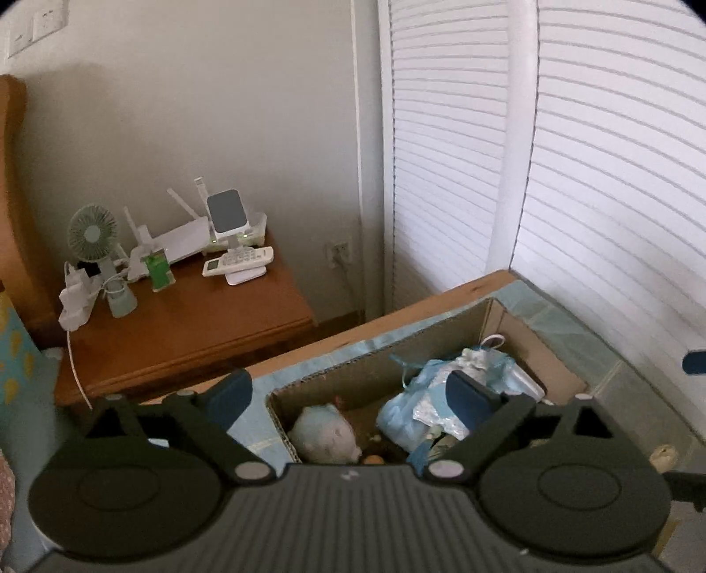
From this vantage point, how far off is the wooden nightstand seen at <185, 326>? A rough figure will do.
48 centimetres
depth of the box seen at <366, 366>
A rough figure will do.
26 centimetres
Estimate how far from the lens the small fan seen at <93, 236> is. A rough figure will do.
44 centimetres
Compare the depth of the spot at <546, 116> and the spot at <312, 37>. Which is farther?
The spot at <312, 37>
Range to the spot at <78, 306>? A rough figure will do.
48 centimetres
